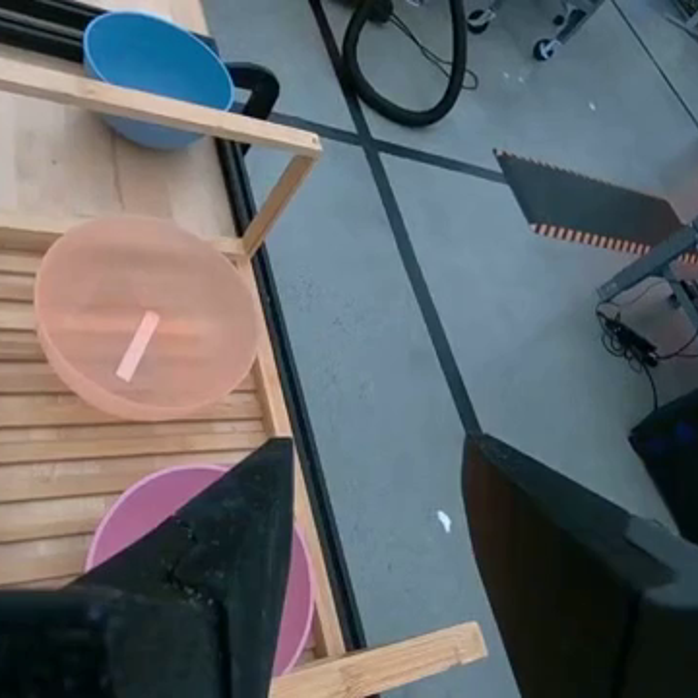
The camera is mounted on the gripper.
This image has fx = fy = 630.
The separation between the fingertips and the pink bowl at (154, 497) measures 33.1 cm.
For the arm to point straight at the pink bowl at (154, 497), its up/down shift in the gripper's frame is 17.6 cm down.
